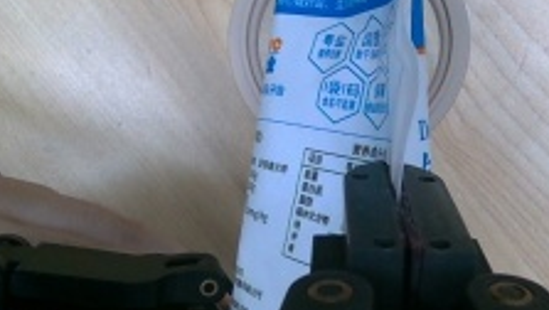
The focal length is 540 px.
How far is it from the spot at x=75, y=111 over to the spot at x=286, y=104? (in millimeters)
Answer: 172 millimeters
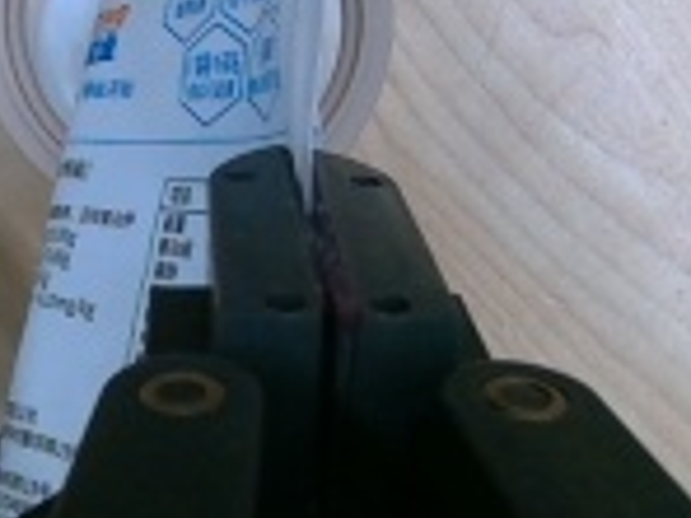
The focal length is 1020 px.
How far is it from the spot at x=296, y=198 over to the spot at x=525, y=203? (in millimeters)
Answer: 196 millimeters
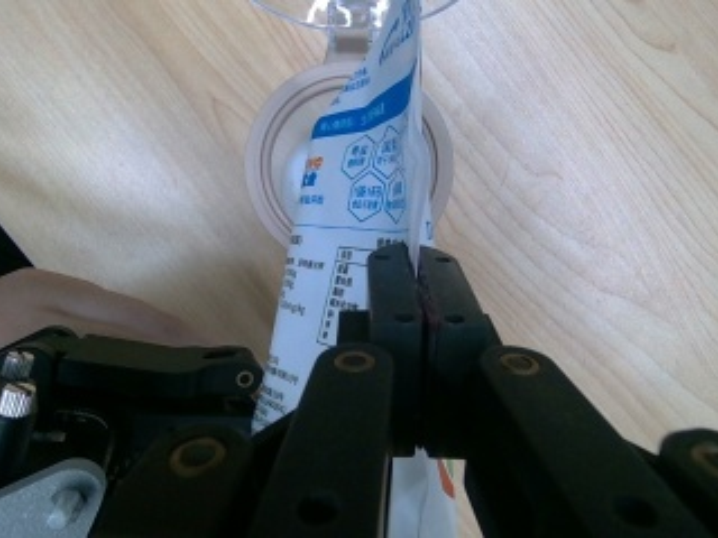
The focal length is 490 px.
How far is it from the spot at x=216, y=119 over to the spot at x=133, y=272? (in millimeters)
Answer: 98 millimeters
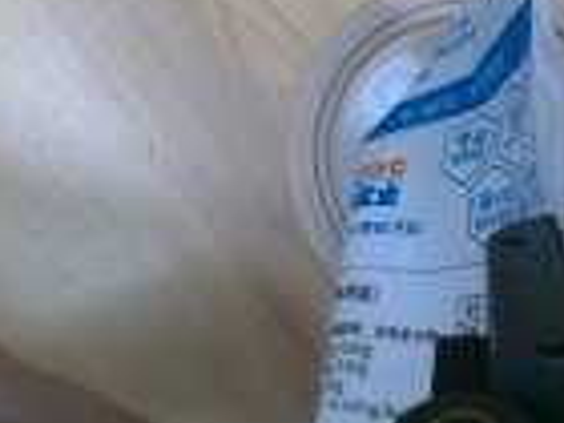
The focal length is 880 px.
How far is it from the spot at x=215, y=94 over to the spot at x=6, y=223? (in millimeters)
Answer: 78 millimeters
